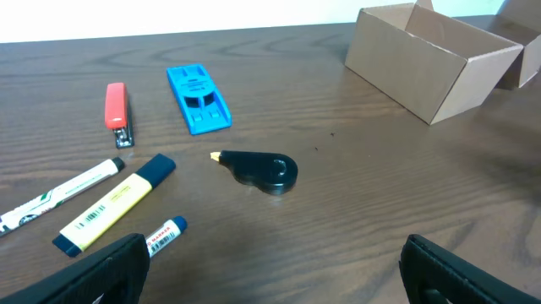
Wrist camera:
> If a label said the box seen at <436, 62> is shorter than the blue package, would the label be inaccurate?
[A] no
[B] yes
B
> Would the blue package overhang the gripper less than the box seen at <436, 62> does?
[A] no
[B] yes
B
